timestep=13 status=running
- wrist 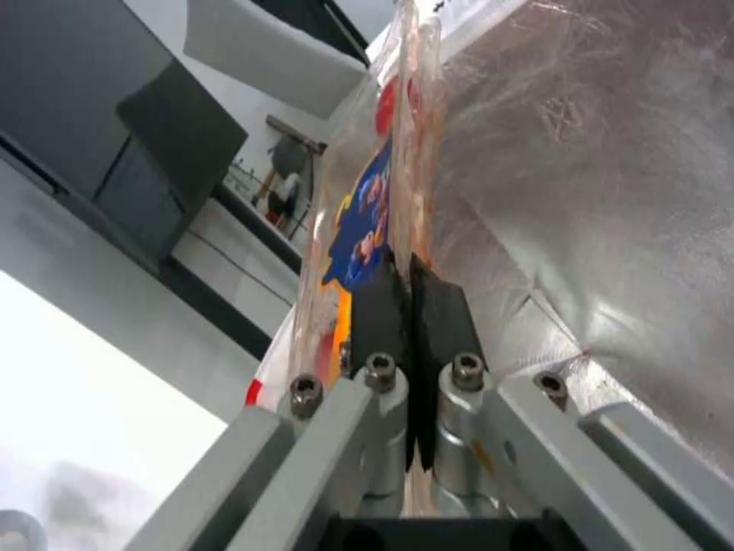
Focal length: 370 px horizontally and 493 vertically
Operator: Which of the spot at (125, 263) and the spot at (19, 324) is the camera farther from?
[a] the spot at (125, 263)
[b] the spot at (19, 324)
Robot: a
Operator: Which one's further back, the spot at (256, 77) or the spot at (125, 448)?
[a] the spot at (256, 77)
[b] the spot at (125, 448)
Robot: a
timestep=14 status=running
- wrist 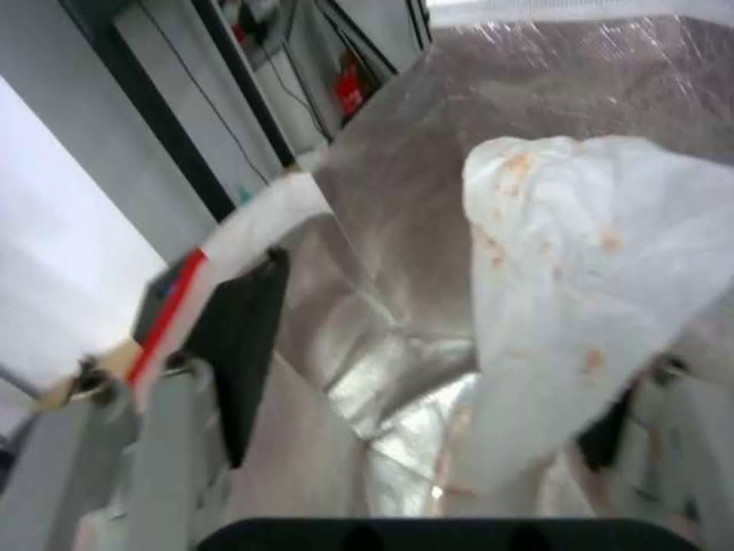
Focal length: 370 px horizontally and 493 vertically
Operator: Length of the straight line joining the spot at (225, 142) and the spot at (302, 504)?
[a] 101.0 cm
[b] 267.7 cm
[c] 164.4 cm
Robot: a
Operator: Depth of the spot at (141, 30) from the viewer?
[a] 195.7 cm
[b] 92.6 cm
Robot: b
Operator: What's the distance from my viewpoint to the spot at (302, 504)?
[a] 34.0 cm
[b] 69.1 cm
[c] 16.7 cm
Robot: a
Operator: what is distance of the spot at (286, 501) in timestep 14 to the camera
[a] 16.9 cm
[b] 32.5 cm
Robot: b
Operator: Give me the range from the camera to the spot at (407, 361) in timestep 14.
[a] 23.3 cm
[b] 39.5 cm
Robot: b
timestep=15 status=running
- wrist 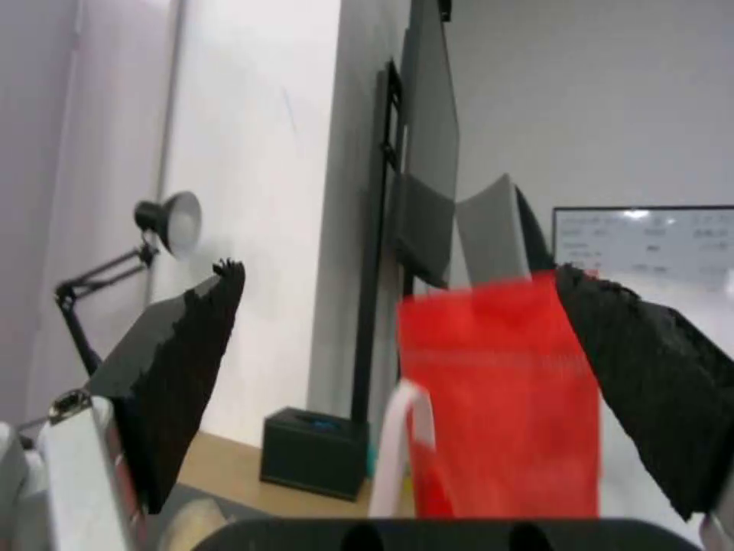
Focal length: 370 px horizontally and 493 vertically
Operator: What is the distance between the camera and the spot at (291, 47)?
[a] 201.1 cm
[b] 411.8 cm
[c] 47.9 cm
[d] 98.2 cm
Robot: d
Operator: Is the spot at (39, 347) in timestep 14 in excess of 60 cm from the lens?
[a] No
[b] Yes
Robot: b
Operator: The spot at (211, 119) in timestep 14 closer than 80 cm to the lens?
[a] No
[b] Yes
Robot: a
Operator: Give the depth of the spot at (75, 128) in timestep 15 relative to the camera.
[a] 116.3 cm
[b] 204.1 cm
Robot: a
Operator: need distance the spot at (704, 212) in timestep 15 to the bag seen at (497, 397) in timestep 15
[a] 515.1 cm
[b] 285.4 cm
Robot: b
